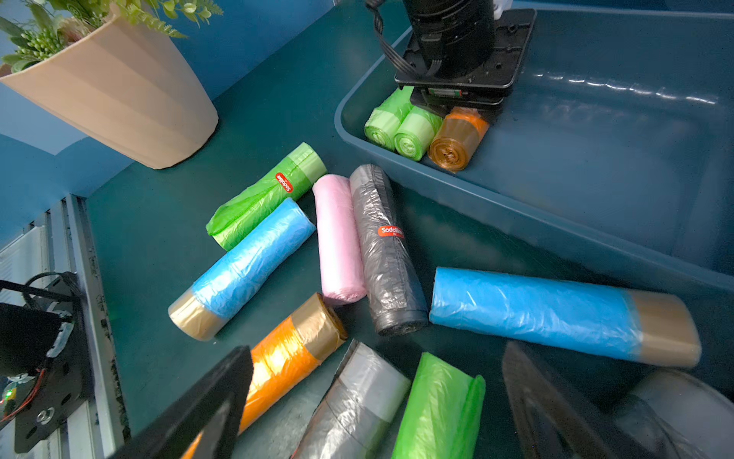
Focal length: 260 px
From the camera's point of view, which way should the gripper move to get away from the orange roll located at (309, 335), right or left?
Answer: right
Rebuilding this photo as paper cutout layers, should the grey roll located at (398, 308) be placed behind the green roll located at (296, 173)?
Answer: no
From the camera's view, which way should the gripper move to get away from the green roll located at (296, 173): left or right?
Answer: right
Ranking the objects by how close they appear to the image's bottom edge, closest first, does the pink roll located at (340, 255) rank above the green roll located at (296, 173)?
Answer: yes
